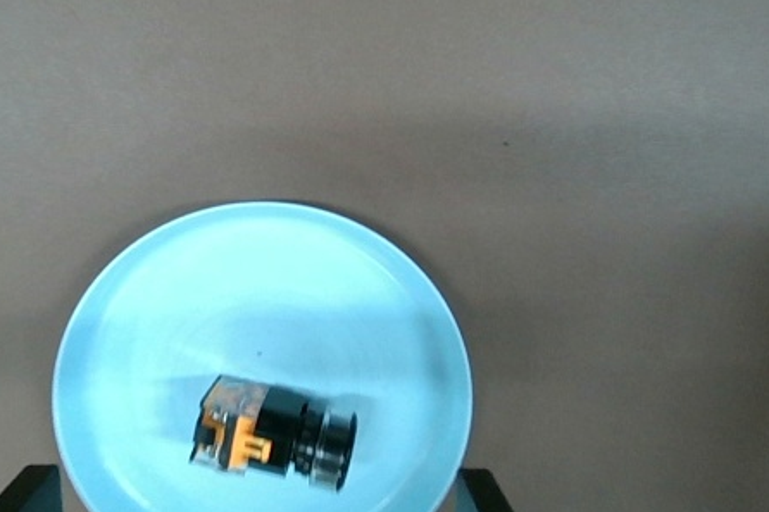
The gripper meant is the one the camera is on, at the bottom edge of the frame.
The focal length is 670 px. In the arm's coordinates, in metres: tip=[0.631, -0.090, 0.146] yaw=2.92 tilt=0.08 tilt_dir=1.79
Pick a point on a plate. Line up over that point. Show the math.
Plate: pixel (259, 287)
Going straight down, the gripper lands at: (267, 338)
Offset right in the image ≈ -0.003 m
Offset up in the image ≈ 0.025 m
Image right, in the arm's axes = (cos(yaw), sin(yaw)) = (cos(2.92), sin(2.92)) = (-0.976, 0.220)
Image up, in the arm's axes = (-sin(yaw), cos(yaw)) = (-0.220, -0.976)
Move = offset right × image right + offset up × image up = -0.003 × (-0.976, 0.220) + 0.025 × (-0.220, -0.976) = (-0.003, -0.025) m
Goal = tip + move = (0.631, -0.090) + (-0.003, -0.025) = (0.628, -0.115) m
Length of the move = √((-0.003)² + (-0.025)²) = 0.025 m
Lined up before the move (within 0.02 m)? 0.025 ≥ 0.02, so no
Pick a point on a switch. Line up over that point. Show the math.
Switch: pixel (273, 438)
Going straight down, the gripper lands at: (267, 338)
Offset right in the image ≈ 0.002 m
Offset up in the image ≈ -0.032 m
Image right, in the arm's axes = (cos(yaw), sin(yaw)) = (cos(2.92), sin(2.92)) = (-0.976, 0.220)
Image up, in the arm's axes = (-sin(yaw), cos(yaw)) = (-0.220, -0.976)
Move = offset right × image right + offset up × image up = 0.002 × (-0.976, 0.220) + (-0.032) × (-0.220, -0.976) = (0.005, 0.032) m
Goal = tip + move = (0.631, -0.090) + (0.005, 0.032) = (0.636, -0.058) m
Length of the move = √(0.005² + 0.032²) = 0.032 m
Lined up before the move (within 0.02 m)? 0.032 ≥ 0.02, so no
